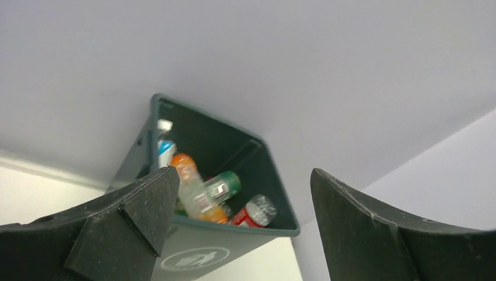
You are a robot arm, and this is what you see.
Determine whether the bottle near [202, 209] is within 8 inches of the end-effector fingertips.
no

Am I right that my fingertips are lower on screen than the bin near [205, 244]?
no

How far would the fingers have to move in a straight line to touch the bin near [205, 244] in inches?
13.1

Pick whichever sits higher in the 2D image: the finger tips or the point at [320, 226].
the finger tips

